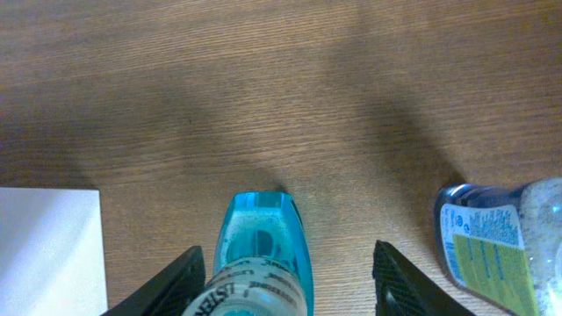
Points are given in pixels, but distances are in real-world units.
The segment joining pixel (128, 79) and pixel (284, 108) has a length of 14.7 centimetres.
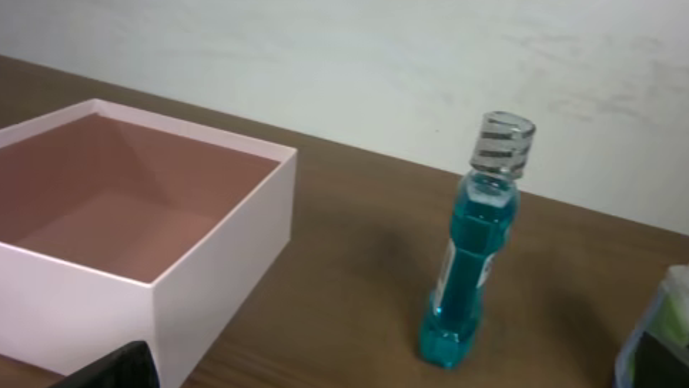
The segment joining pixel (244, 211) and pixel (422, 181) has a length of 31.7 centimetres.
